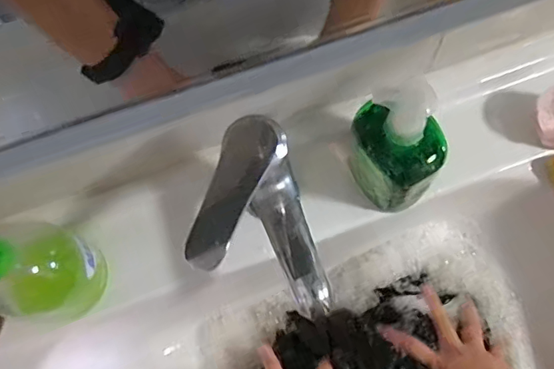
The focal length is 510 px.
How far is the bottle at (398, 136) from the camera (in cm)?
43.9
